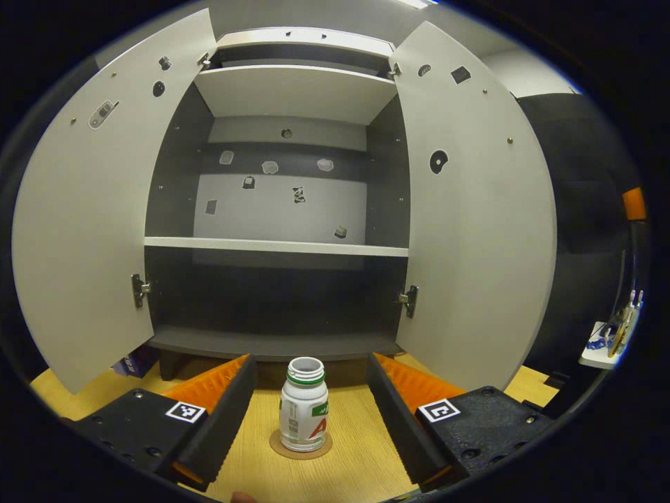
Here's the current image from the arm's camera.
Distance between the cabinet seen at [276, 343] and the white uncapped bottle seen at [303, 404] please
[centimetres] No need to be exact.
18 centimetres
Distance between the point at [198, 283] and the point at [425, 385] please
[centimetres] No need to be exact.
57 centimetres
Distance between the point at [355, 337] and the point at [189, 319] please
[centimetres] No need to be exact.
33 centimetres
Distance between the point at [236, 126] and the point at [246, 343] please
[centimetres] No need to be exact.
64 centimetres
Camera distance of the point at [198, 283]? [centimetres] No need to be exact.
50 centimetres
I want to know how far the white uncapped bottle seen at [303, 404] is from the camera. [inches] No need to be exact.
7 inches
